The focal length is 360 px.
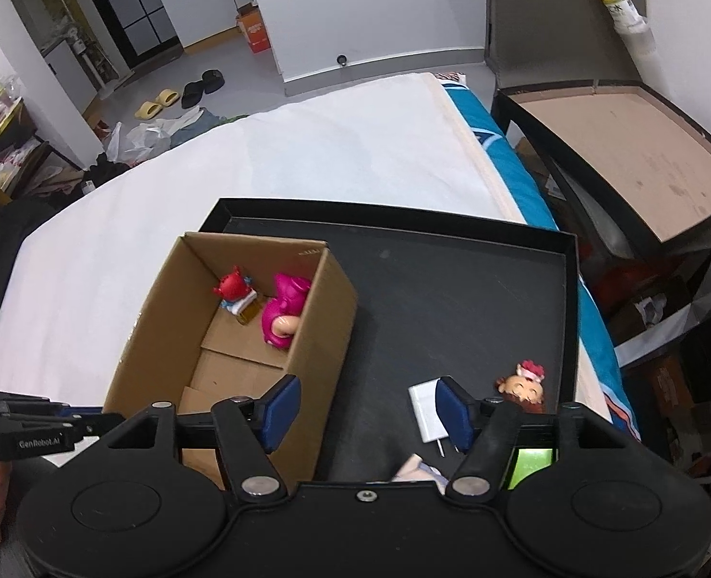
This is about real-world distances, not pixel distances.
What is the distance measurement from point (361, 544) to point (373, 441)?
0.834ft

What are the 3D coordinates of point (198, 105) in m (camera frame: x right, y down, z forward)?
(-0.826, -0.958, 1.563)

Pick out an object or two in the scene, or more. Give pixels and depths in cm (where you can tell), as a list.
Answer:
- box (328, 325): 26.6 cm
- green container (532, 465)
- white card (424, 406): 26.8 cm
- tray (452, 292): 33.0 cm

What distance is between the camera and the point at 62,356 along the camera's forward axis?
0.396m

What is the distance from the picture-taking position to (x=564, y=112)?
47.3 centimetres

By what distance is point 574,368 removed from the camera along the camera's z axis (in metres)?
0.247

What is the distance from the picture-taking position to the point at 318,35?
119.9 cm

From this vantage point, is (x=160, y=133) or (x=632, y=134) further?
(x=160, y=133)

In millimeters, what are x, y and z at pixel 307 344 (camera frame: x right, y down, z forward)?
(-32, 37, 239)

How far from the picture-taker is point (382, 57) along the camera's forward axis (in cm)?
132.9

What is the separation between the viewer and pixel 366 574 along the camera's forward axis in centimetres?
3.7

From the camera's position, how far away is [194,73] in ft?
5.991

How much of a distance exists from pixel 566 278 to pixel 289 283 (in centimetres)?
26.4

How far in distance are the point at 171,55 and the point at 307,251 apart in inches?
122.75

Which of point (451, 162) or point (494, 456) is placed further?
point (451, 162)

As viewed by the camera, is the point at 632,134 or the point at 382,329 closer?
the point at 382,329

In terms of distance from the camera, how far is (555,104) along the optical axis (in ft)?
1.593

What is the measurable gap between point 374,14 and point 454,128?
1141 millimetres
